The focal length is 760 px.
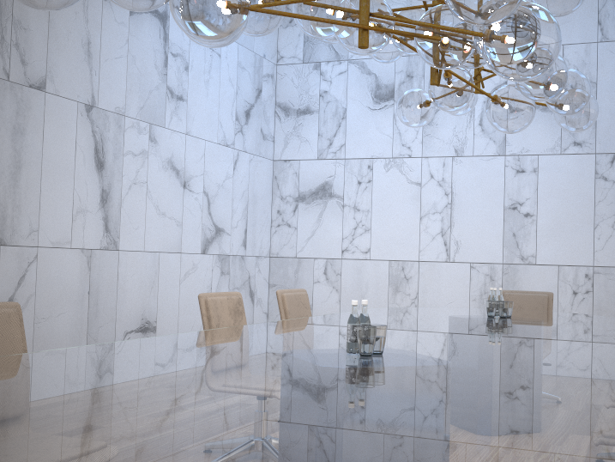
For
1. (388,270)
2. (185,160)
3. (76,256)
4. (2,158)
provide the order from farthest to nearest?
(388,270), (185,160), (76,256), (2,158)

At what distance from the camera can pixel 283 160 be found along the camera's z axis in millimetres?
9883

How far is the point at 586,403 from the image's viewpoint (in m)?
2.03

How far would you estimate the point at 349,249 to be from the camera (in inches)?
371

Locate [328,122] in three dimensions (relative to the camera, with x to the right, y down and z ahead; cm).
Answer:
(26, -137, 963)

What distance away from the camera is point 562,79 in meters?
3.94

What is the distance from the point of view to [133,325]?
24.1 ft

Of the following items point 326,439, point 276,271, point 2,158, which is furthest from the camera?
point 276,271

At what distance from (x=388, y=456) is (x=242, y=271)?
786cm

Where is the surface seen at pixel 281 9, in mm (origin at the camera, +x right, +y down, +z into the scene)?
(-112, -976, 3365)

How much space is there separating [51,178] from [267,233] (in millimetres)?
3793

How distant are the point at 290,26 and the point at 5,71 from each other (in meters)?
4.73

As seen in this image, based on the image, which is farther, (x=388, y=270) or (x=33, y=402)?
(x=388, y=270)

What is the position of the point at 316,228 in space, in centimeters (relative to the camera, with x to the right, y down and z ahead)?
(11, -3, 962)

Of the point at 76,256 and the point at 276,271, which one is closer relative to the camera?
the point at 76,256

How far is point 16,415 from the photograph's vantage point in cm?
174

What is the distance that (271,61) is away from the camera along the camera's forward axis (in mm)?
9837

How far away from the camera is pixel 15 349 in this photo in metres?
3.15

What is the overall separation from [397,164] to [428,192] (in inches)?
20.8

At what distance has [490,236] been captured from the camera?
342 inches

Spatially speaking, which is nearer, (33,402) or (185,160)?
(33,402)

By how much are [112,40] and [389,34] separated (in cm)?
426

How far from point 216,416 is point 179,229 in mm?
6368
